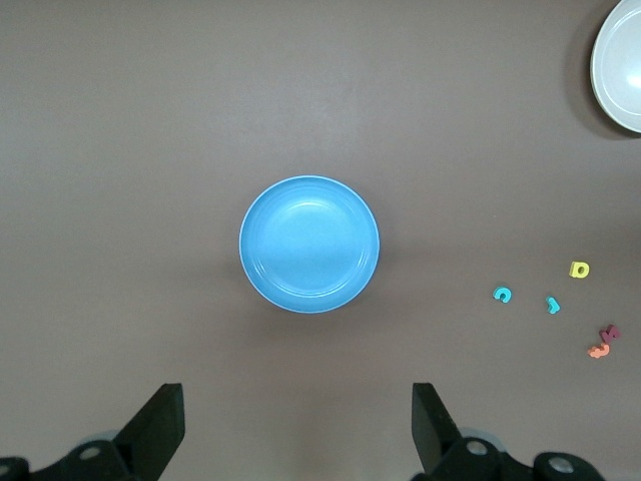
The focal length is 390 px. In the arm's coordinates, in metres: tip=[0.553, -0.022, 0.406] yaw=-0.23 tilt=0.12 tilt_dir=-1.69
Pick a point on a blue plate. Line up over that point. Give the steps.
Blue plate: at (307, 243)
Spot straight below the gripper: (312, 230)
Error right in the picture ≈ -0.008 m
Error up in the picture ≈ -0.017 m
Picture right, in the arm's axes = (cos(yaw), sin(yaw)) = (cos(-0.23), sin(-0.23)) = (0.974, -0.228)
Picture up, in the arm's axes = (-sin(yaw), cos(yaw)) = (0.228, 0.974)
Move = error right × picture right + error up × picture up = -0.008 × (0.974, -0.228) + (-0.017) × (0.228, 0.974) = (-0.012, -0.015) m
Goal = tip + move = (0.553, -0.022) + (-0.012, -0.015) = (0.541, -0.037) m
Distance to move = √((-0.012)² + (-0.015)²) = 0.019 m
Lined up before moving (within 0.02 m)? 0.019 < 0.02, so yes
